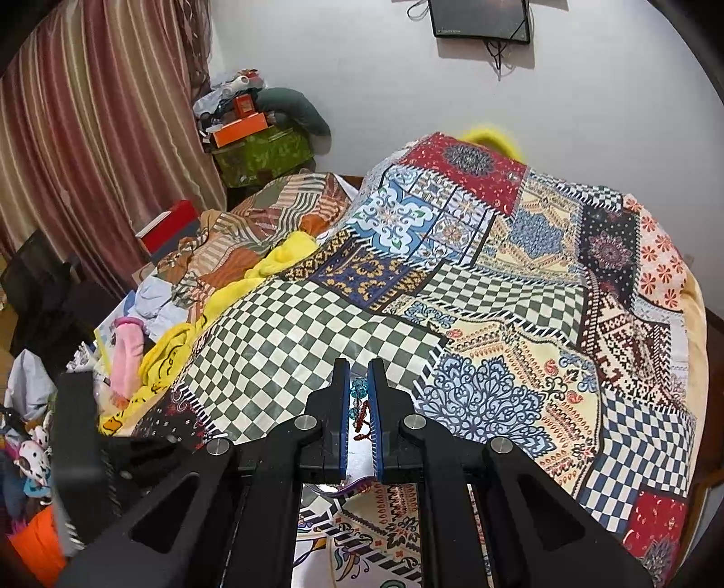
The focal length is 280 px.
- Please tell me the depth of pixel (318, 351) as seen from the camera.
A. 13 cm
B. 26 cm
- B.
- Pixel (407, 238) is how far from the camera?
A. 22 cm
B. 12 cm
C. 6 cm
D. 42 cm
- D.
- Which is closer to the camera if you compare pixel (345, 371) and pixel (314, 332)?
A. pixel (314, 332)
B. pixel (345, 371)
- B.
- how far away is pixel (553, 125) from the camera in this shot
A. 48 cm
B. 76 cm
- B.
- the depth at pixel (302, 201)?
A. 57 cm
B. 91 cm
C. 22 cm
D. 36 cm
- B.
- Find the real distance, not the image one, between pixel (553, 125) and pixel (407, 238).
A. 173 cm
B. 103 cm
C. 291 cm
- B.
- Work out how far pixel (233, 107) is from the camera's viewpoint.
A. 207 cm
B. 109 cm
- B.
